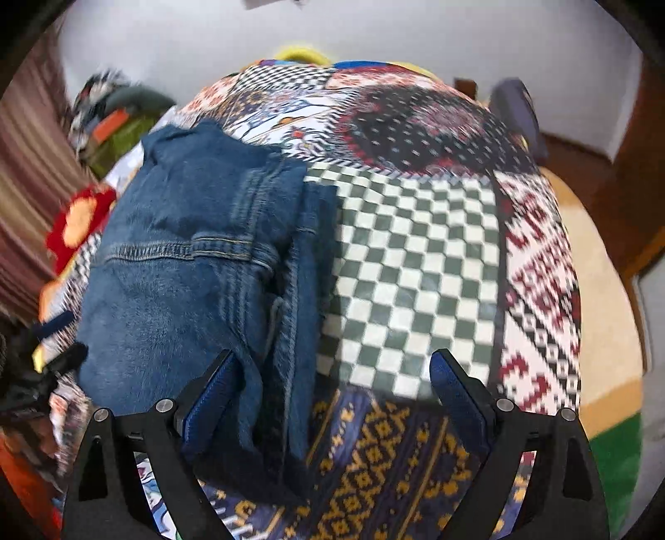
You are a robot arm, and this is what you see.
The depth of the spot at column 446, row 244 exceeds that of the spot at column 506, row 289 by 3.1 centimetres.
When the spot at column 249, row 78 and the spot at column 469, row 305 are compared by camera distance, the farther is the spot at column 249, row 78.
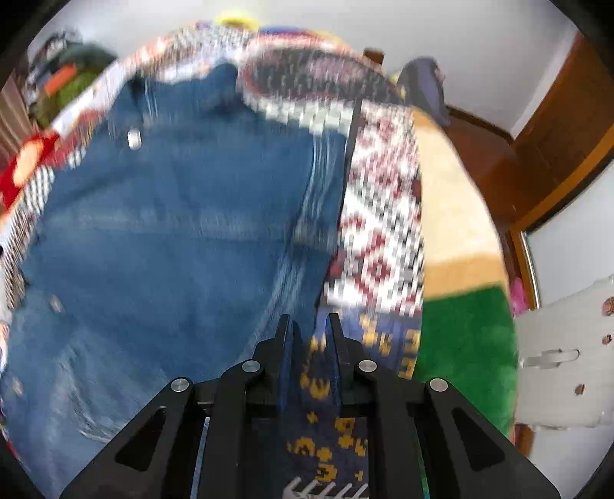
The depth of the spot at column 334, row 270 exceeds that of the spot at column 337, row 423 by 4.5 centimetres.
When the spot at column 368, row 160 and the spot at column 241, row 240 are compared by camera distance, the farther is the spot at column 368, row 160.
